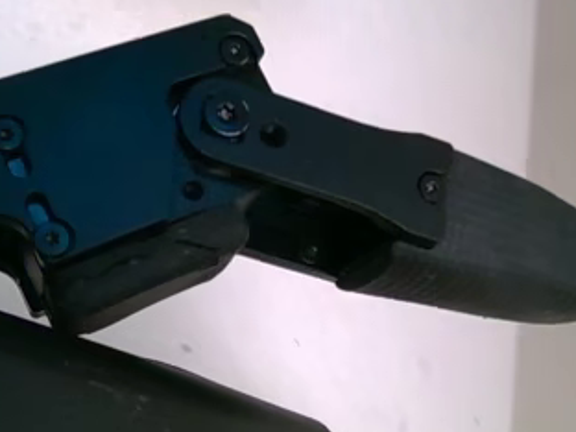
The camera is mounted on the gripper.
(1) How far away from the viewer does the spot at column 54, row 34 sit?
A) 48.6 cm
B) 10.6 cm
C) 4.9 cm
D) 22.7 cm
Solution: D
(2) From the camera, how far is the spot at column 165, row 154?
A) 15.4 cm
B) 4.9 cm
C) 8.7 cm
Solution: C
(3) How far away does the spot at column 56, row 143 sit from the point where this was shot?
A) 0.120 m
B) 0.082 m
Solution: B
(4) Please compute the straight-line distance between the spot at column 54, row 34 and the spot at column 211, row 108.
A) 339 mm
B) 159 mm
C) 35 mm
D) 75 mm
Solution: B
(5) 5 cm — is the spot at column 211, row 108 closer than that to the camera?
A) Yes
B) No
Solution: B
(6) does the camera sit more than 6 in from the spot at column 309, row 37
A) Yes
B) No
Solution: A
